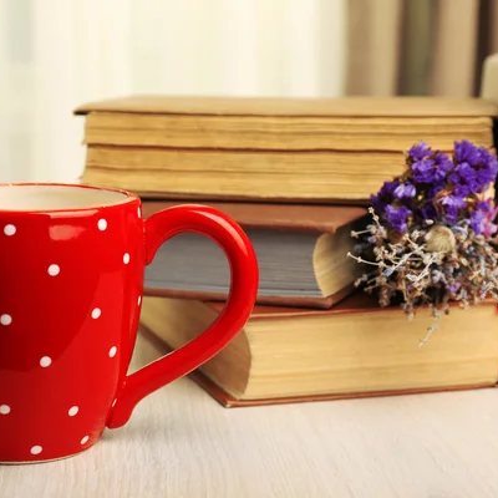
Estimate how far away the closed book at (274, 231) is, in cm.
83.7
